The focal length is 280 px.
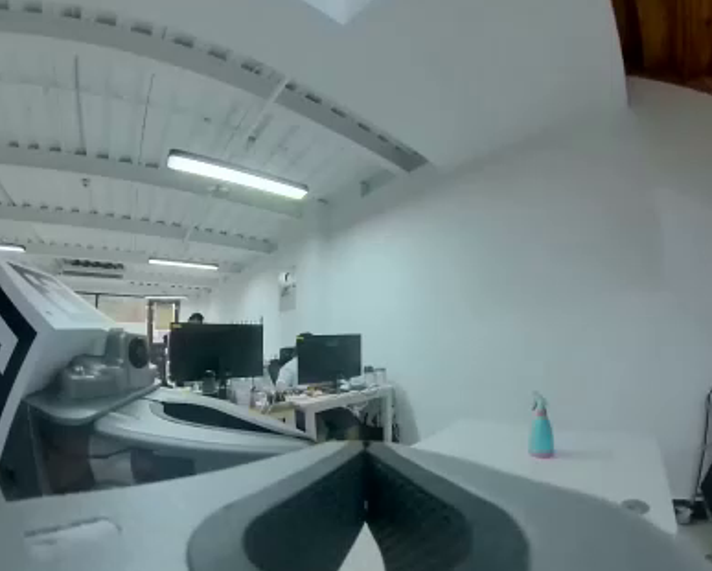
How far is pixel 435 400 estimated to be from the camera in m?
2.031

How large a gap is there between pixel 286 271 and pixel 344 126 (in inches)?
83.01

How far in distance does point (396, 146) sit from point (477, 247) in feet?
4.066

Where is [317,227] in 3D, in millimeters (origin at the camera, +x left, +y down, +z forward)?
(468, -702, 3317)

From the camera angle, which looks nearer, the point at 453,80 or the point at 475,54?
the point at 475,54

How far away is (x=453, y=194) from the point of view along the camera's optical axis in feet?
6.866

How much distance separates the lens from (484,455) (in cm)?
74.8

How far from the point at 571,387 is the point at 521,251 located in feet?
3.011

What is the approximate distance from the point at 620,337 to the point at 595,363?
209mm

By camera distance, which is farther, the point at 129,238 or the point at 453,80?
the point at 129,238

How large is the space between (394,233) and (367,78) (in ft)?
4.584

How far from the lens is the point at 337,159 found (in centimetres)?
263.5

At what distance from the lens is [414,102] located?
1.495 meters

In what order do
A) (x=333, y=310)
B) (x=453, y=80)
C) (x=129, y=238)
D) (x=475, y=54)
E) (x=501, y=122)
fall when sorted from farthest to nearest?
(x=129, y=238) > (x=333, y=310) > (x=501, y=122) > (x=453, y=80) > (x=475, y=54)

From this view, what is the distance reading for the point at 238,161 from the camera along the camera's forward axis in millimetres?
2519

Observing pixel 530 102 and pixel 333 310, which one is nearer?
pixel 530 102

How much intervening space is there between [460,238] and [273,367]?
6.408 feet

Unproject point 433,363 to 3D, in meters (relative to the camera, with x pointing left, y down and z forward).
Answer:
(-0.610, 0.618, 2.082)

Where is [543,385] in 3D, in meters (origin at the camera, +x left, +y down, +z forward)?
(-1.167, 0.614, 1.444)

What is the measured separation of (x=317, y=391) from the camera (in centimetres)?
195.1

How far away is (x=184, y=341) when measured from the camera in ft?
4.911

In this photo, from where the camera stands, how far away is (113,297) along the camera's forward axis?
4.049 m

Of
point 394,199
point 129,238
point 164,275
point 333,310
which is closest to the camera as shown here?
point 394,199
